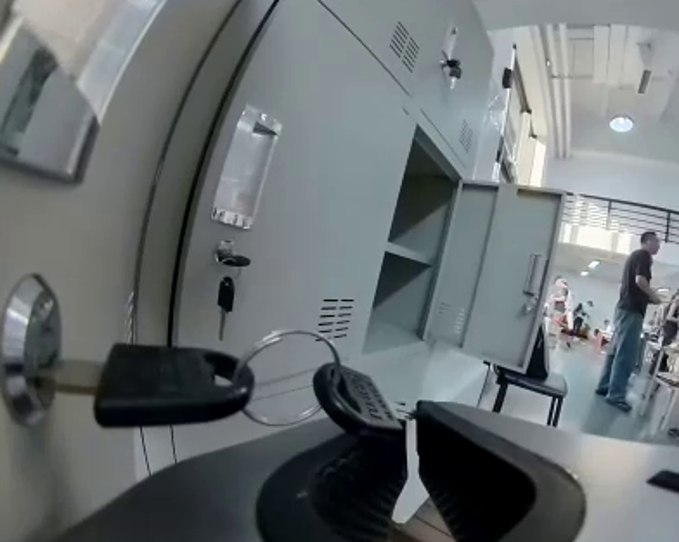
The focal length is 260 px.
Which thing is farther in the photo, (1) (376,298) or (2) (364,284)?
(1) (376,298)

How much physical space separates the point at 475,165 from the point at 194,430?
0.798 metres

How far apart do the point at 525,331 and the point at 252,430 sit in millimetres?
543

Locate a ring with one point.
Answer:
(283, 361)

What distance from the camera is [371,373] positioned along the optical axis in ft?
1.561

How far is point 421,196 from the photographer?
70.5cm

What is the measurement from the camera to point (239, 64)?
217 millimetres

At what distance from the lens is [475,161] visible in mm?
620

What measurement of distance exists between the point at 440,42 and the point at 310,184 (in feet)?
1.444

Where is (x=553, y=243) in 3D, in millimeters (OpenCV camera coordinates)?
(451, -64, 439)

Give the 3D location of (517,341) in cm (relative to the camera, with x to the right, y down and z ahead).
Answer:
(38.1, 15.8, 47.2)

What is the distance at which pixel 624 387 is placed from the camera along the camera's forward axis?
1402 mm

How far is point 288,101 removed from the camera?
0.819 ft

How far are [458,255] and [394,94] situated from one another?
1.285 ft

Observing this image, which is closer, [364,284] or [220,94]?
[220,94]

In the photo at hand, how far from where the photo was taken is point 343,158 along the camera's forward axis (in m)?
0.322

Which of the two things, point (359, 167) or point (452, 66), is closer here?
point (359, 167)

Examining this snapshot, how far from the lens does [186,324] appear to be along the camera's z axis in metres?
0.235
